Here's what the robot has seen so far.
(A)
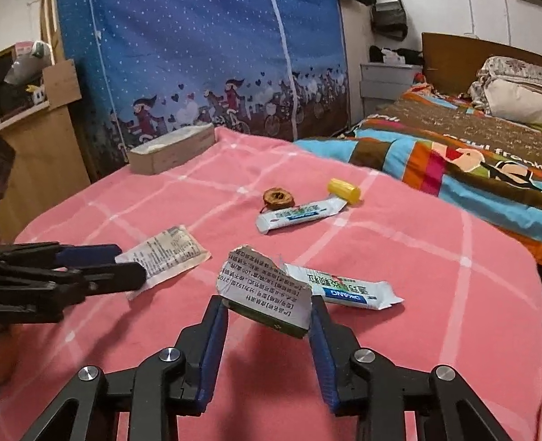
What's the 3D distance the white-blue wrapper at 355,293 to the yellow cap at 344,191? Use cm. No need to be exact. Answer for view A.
Approximately 11 centimeters.
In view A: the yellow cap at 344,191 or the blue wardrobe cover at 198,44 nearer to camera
The yellow cap.
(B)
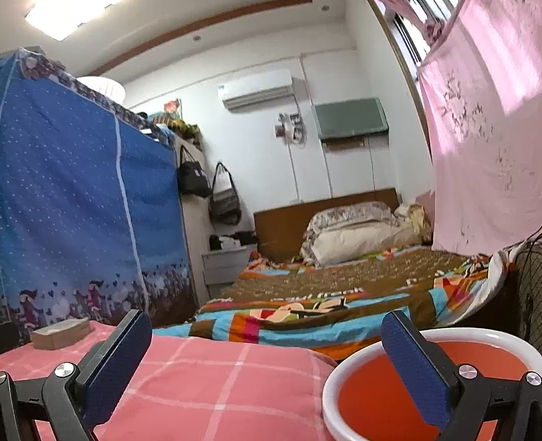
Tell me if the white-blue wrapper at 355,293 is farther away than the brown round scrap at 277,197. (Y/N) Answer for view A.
N.
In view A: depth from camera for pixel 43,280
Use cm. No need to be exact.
Approximately 11 centimeters.
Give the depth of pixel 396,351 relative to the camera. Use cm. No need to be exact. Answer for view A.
Approximately 12 centimeters.
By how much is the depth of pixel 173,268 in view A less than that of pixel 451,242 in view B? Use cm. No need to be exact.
119 centimeters.
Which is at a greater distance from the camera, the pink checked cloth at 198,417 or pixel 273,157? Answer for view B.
Pixel 273,157.
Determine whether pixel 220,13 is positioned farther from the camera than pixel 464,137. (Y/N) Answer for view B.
Y.
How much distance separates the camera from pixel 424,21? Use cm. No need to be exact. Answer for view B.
Approximately 123 centimeters.
